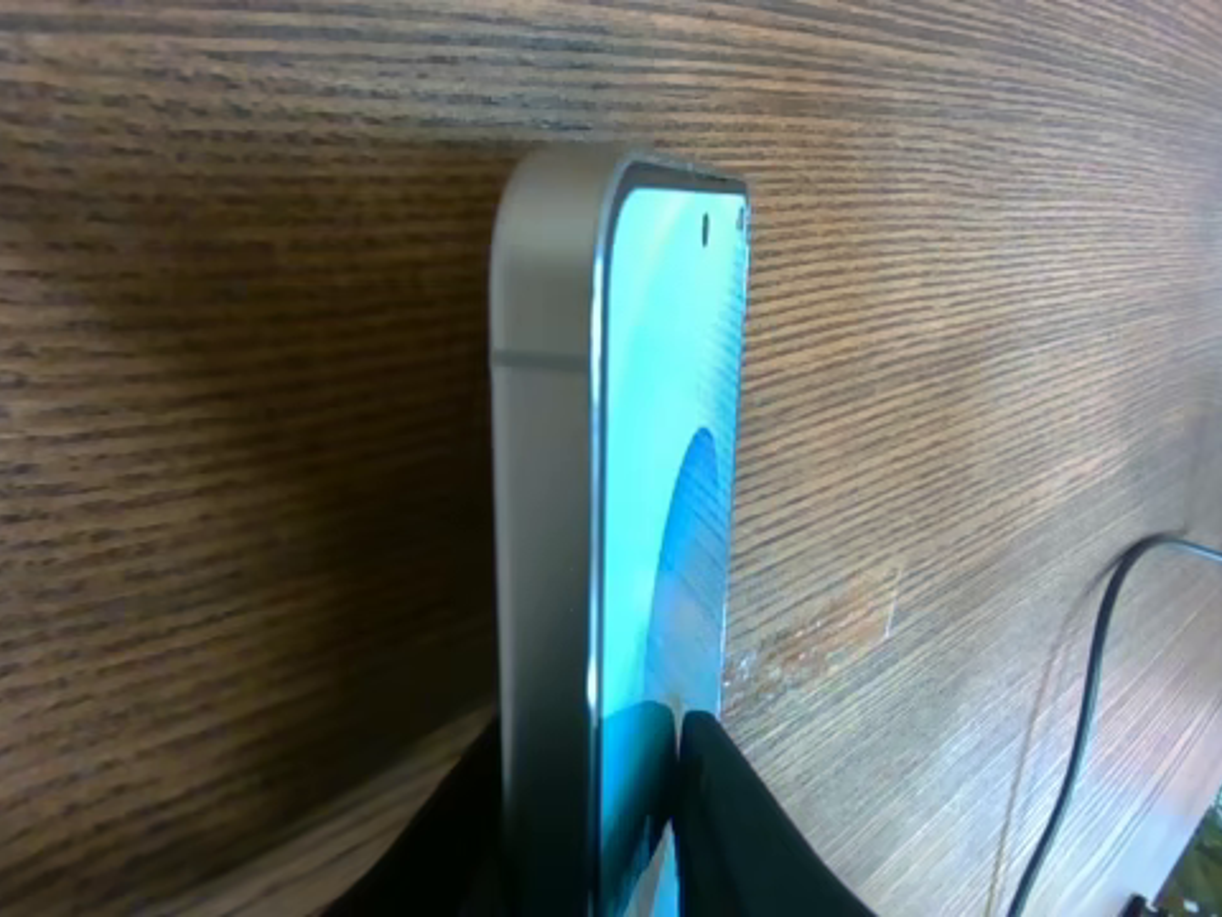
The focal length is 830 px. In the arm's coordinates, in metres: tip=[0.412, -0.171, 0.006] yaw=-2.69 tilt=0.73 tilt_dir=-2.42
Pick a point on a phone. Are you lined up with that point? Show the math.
Phone: pixel (622, 225)
Spot straight below the gripper: (505, 680)
Error right in the picture ≈ -0.014 m, ignoring height (the point only appears right of the landing spot because of the viewpoint)
Error up in the picture ≈ 0.059 m
Picture right, in the arm's axes = (cos(yaw), sin(yaw)) = (cos(-2.69), sin(-2.69)) = (-0.900, -0.436)
Picture up, in the arm's axes = (-sin(yaw), cos(yaw)) = (0.436, -0.900)
Move = error right × picture right + error up × picture up = -0.014 × (-0.900, -0.436) + 0.059 × (0.436, -0.900) = (0.038, -0.047) m
New position = tip + move = (0.412, -0.171) + (0.038, -0.047) = (0.450, -0.218) m
Length of the move = √(0.038² + (-0.047)²) = 0.060 m
Lined up (within 0.02 m)? 0.060 ≥ 0.02, so no
